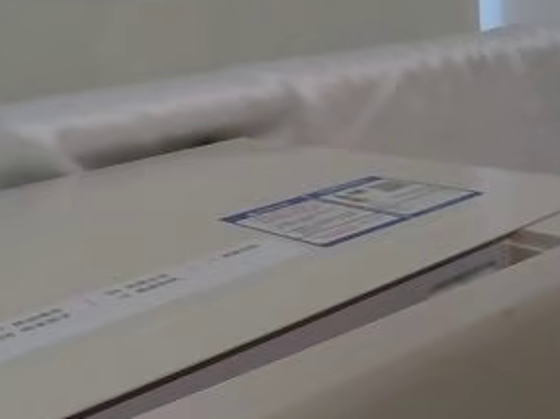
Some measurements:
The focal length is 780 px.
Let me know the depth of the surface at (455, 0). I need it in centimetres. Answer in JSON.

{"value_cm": 89.6}

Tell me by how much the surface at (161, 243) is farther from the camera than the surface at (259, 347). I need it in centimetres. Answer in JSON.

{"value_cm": 9.2}

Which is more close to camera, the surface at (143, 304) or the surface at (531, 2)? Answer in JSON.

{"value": "surface at (143, 304)"}

